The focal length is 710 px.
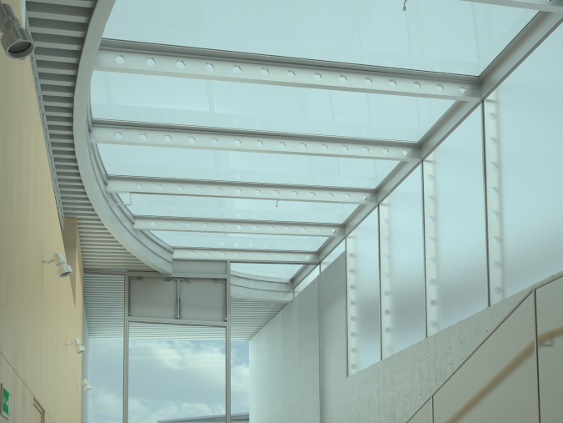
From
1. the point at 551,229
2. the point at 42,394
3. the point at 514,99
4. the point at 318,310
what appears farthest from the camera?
the point at 318,310

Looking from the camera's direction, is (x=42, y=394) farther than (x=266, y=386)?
No

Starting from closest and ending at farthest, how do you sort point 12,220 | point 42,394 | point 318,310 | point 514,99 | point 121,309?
point 12,220 < point 42,394 < point 514,99 < point 121,309 < point 318,310

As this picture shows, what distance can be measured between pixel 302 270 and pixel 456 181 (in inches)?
243

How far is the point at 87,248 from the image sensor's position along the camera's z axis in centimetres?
1295

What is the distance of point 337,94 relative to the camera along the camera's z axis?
935 centimetres

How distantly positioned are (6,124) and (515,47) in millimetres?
6182

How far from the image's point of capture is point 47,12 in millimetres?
6783

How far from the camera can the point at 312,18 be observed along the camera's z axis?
7924mm

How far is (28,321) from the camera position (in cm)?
472

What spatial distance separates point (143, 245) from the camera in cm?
1337

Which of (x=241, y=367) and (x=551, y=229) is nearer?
(x=551, y=229)

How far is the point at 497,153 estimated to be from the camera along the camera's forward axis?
858 centimetres

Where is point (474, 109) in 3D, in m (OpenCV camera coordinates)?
(2.36, -1.18, 9.33)

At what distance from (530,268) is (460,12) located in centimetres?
262

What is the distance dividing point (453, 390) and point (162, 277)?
9754 millimetres

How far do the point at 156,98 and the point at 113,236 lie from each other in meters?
3.54

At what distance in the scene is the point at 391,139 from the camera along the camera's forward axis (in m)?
10.6

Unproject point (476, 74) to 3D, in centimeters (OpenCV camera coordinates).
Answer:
(230, -152, 907)

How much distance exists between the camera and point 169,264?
1446 cm

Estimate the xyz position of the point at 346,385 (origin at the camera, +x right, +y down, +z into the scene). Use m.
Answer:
(1.17, 3.07, 12.74)

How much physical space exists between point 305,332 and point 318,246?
5.80 feet

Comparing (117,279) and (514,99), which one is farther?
(117,279)
